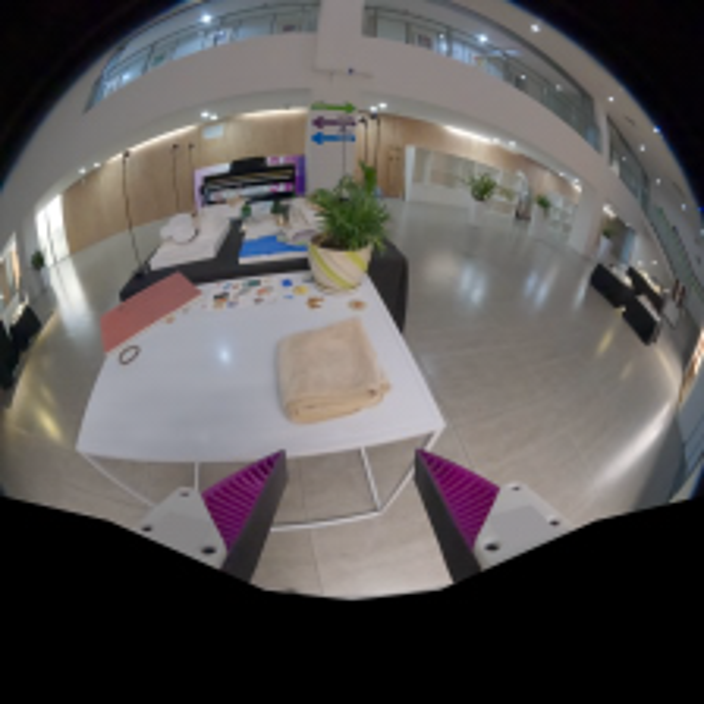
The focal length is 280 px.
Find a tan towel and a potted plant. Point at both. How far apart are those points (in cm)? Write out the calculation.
Tan towel: at (328, 372), depth ~ 52.4 cm
Potted plant: at (353, 218), depth ~ 63.0 cm
Difference in the image plane ~ 37.4 cm
Depth difference = 63.0 - 52.4 = 10.6 cm
Total distance = sqrt(difference in the image plane**2 + depth difference**2) = sqrt(37.4**2 + 10.6**2) = 38.9 cm
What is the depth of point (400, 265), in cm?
103.8
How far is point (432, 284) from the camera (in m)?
2.532
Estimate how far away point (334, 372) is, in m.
0.526
